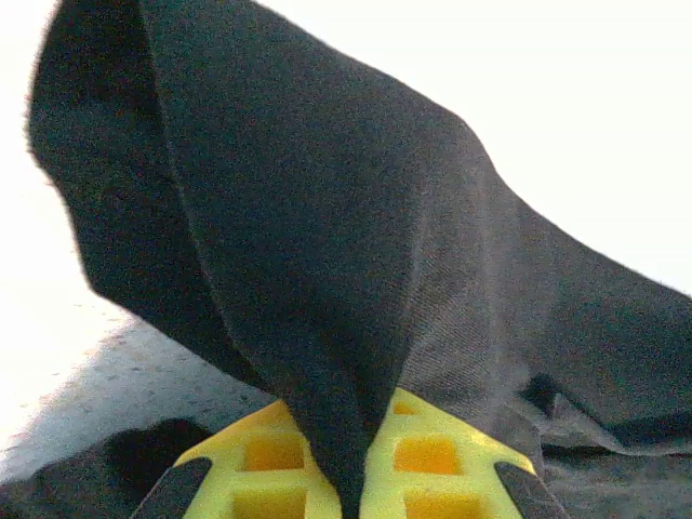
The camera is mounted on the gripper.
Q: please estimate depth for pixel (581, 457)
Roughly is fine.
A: 25 centimeters
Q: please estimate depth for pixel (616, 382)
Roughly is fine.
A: 25 centimeters
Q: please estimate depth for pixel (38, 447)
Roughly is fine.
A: 15 centimeters
